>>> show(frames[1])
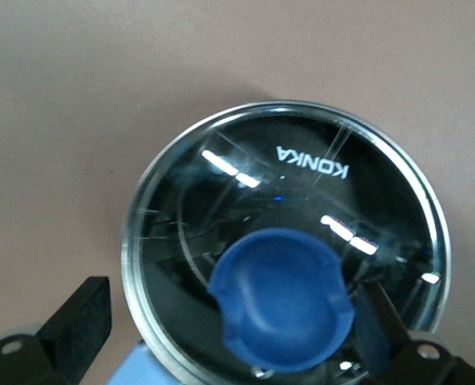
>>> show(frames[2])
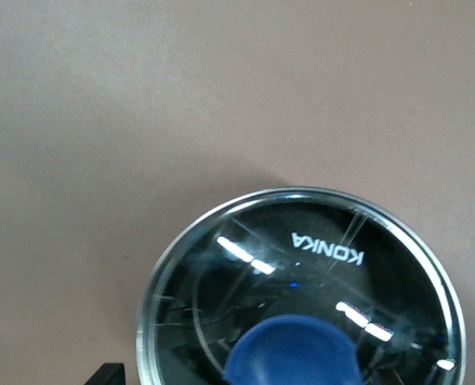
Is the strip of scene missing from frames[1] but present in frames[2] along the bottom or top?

top

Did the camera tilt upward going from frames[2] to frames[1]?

no

